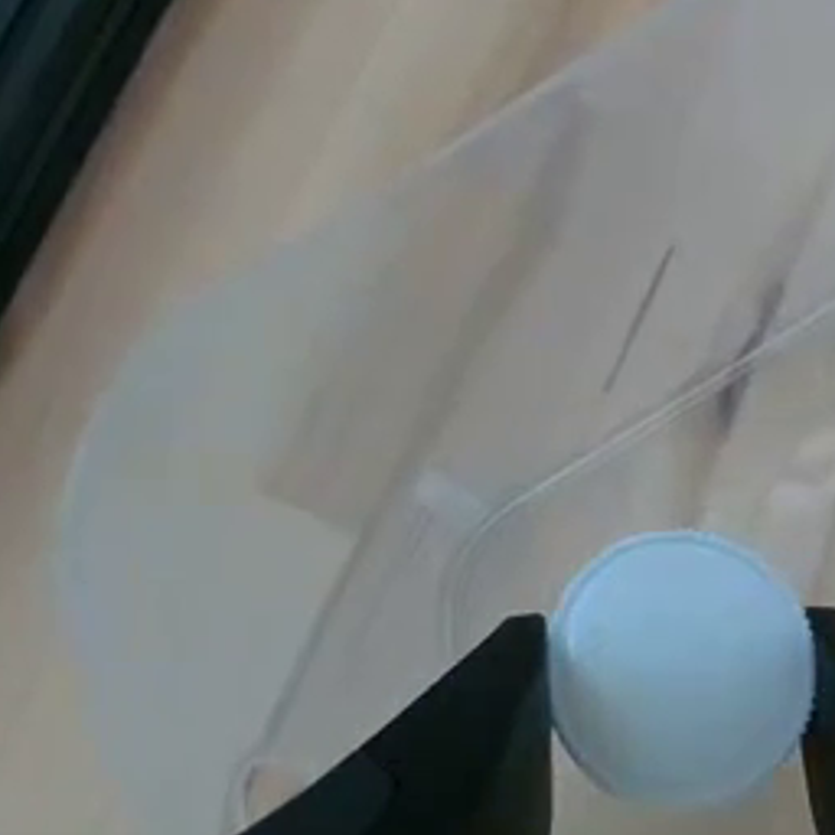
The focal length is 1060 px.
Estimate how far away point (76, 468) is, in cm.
20.5
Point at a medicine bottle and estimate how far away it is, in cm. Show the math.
Pixel: (680, 663)
Edges: (681, 533), (681, 810)
Span in the image = 810 - 533 = 277 px
Actual span ~ 2.6 cm
Distance from the camera = focal length * actual span / span in the image = 1060 * 2.6 / 277 = 9.9 cm
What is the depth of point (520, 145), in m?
0.20
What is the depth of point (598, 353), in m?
0.18
